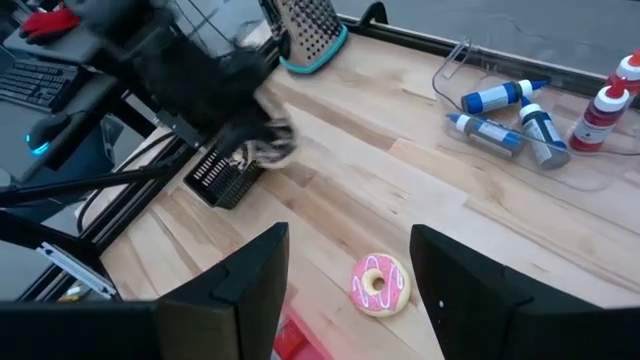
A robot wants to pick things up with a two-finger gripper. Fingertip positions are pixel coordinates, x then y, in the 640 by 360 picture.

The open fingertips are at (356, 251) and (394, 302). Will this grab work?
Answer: No

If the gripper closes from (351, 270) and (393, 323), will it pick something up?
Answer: Yes

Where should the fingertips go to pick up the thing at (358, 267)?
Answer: [[349, 295], [415, 300]]

